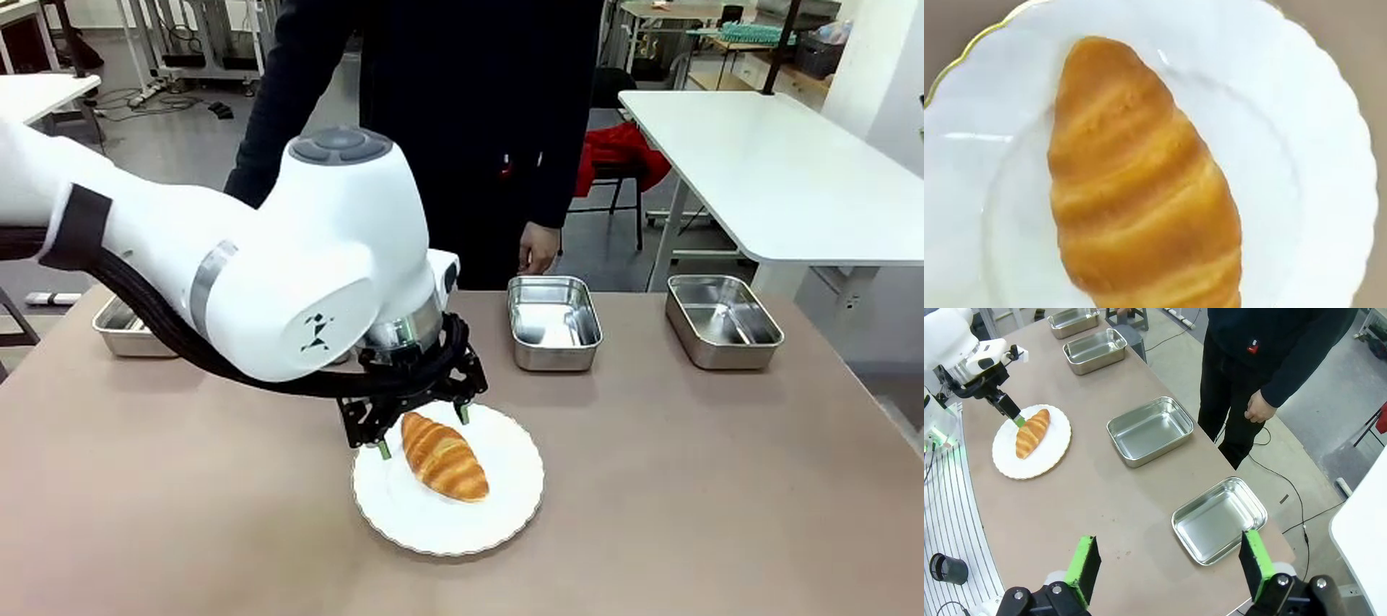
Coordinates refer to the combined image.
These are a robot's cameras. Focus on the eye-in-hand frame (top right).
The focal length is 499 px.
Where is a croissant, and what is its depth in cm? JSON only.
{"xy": [1142, 212], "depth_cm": 16.8}
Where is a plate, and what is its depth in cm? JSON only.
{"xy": [941, 206], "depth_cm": 19.0}
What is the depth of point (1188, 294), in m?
0.176
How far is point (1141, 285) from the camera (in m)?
0.172
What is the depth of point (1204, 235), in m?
0.170
